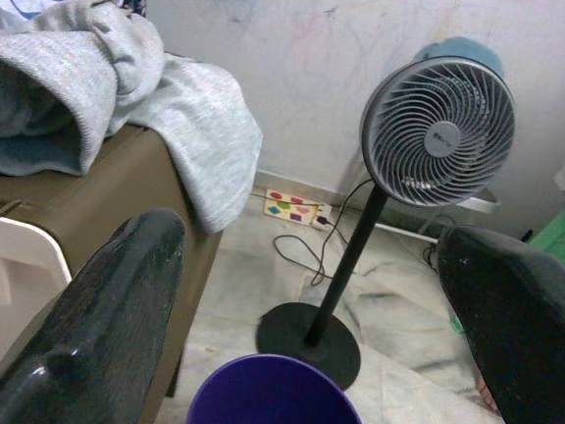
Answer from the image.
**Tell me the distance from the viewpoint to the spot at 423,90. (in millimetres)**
Approx. 655 millimetres

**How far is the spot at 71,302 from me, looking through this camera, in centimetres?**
Approx. 6 centimetres

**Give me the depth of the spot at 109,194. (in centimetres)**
Approx. 23 centimetres

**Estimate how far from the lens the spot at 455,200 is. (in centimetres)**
Approx. 72 centimetres

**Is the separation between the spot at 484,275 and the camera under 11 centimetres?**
Yep

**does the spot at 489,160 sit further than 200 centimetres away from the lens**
Nope

